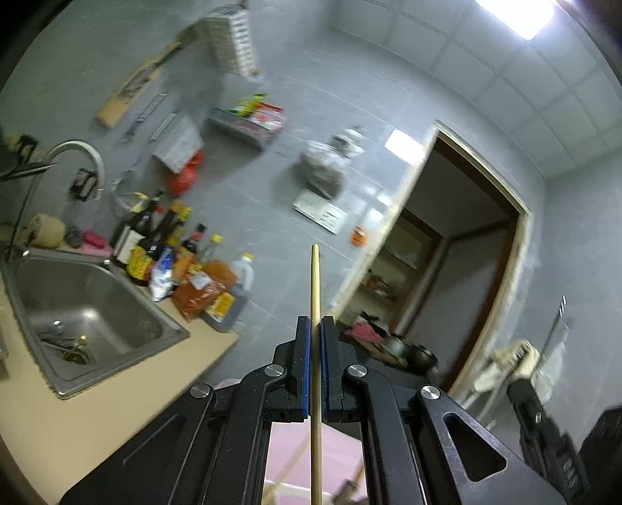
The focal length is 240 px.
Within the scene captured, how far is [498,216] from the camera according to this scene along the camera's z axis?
4.577 ft

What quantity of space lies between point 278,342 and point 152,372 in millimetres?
499

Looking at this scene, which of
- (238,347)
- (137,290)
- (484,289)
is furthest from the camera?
(484,289)

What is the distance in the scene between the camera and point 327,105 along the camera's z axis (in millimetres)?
841

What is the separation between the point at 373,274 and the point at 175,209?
6.106 ft

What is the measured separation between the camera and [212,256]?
762 millimetres

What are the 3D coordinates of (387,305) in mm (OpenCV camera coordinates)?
(710, 404, 2158)

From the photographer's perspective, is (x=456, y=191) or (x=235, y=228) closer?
(x=235, y=228)

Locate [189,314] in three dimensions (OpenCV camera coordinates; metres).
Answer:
(-0.344, 0.145, 0.597)

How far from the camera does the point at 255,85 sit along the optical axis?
0.80 metres

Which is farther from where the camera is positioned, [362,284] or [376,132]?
[362,284]

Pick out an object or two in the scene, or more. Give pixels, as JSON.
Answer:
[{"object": "steel sink", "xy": [78, 311]}, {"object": "thin wooden chopstick", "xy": [315, 280]}]

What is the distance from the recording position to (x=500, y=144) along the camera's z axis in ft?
3.02

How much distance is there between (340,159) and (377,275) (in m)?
1.59

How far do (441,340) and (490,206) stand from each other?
1.09m

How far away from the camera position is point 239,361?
2.456 ft

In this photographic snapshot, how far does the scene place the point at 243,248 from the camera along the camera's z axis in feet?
2.55

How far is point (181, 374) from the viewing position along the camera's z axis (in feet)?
1.18
